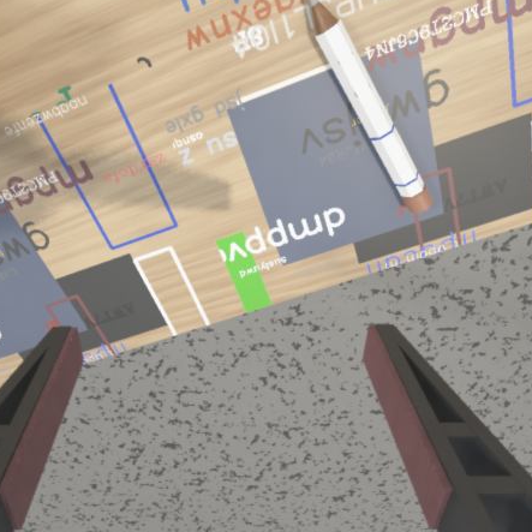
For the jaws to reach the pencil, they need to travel 4.9 centimetres to the right, 4.0 centimetres up and 7.2 centimetres forward.
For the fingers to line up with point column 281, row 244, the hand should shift 2.5 centimetres to the right.
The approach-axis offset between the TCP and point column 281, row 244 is 8.0 centimetres.
